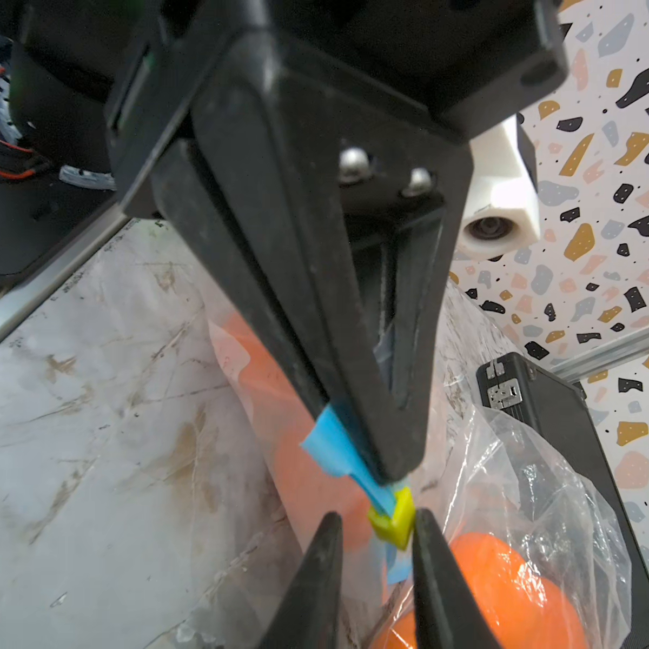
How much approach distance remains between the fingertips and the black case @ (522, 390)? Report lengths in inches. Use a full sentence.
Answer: Counting only the direction the gripper points, the black case @ (522, 390) is ahead of the jaw tips by 11.4 inches.
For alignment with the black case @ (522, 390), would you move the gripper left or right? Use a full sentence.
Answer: To grasp the black case @ (522, 390), the jaws have to slide right.
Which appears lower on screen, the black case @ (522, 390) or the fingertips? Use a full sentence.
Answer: In the image, the fingertips appear lower than the black case @ (522, 390).
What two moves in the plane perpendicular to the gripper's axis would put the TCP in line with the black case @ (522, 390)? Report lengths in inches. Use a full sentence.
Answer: The alignment correction needed for the black case @ (522, 390) in the gripper's frame is 6.5 inches right and 6.8 inches down.
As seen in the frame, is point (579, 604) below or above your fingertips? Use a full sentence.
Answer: In the frame, point (579, 604) is below the fingertips.
